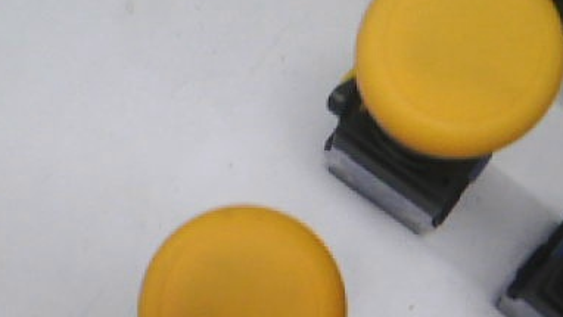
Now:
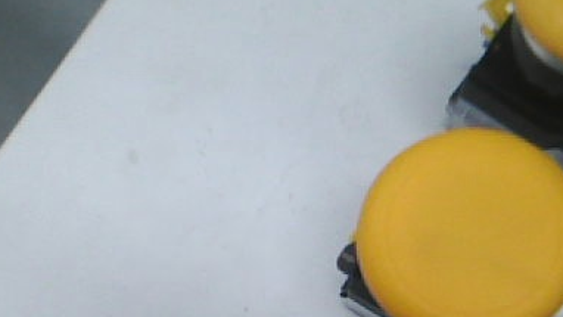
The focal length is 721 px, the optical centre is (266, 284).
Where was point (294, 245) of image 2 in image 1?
[281, 107]
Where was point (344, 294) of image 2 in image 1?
[328, 146]
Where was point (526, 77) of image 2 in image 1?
out of view
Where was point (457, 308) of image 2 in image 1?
[445, 117]
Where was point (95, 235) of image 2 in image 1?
[85, 82]
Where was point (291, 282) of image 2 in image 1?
[275, 142]
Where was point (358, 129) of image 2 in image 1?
out of view
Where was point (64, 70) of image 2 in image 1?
out of view
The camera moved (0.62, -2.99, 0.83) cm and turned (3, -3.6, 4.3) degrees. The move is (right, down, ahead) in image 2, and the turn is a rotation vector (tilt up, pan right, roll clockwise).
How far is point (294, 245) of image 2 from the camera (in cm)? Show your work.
Match in image 1: (281, 107)
Lens distortion: small
Corrected for the turn = (281, 107) rotated by (-3, 3.6, -4.3) degrees = (314, 144)
Parallax in y = 144 - 245 = -101 px
Pixels from centre = 144 - 284 = -140 px
Depth = (focal length * move down - pixels from centre * move ahead) / parallax = (721 * (-2.99) - (-140) * 0.83) / (-101) = (-2155.79 - (-116.2)) / (-101) = -2039.59 / (-101) = 20.2 cm
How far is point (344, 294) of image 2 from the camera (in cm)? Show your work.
Match in image 1: (328, 146)
Lens distortion: small
Corrected for the turn = (328, 146) rotated by (-3, 3.6, -4.3) degrees = (364, 178)
Parallax in y = 178 - 294 = -116 px
Pixels from centre = 178 - 284 = -106 px
Depth = (focal length * move down - pixels from centre * move ahead) / parallax = (721 * (-2.99) - (-106) * 0.83) / (-116) = (-2155.79 - (-87.98)) / (-116) = -2067.81 / (-116) = 17.8 cm
